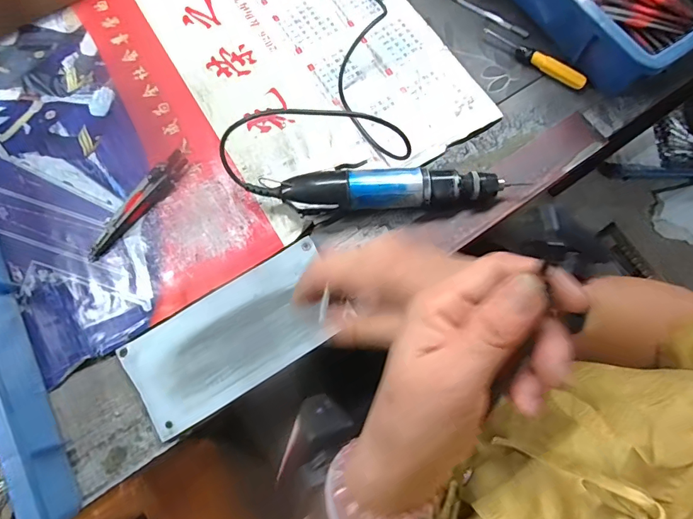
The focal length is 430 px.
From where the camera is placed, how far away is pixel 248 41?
48.5cm

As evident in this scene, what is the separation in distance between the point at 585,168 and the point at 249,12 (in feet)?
2.753

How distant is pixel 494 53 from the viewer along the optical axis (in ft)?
1.563

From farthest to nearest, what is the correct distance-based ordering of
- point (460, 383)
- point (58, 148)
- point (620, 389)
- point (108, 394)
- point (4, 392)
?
1. point (58, 148)
2. point (108, 394)
3. point (4, 392)
4. point (620, 389)
5. point (460, 383)

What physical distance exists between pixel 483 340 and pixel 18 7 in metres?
0.612

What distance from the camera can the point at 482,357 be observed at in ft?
0.618

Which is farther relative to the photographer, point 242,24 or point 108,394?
point 242,24

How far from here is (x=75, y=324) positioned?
42.0 centimetres

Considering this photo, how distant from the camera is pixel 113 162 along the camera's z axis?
45.6cm

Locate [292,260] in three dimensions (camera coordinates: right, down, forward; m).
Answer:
(-0.051, -0.001, 0.421)

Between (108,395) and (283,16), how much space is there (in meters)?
0.442

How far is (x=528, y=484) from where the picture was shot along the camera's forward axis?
26.5 centimetres

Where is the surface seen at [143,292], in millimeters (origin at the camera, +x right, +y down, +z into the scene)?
(-193, 29, 424)

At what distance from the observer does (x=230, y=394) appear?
39.8 centimetres

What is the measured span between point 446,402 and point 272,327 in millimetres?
242

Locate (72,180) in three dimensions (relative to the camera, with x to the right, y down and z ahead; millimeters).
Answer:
(-285, -84, 452)

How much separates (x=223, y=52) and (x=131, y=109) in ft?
0.397

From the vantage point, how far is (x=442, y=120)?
45.8 cm

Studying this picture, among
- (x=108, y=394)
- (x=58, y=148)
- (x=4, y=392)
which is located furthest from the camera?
(x=58, y=148)

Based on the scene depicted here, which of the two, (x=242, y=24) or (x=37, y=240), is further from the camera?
(x=242, y=24)

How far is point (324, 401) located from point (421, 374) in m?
0.121

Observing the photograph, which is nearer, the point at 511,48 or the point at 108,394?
the point at 108,394

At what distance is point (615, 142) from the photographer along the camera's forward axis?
95.0 cm
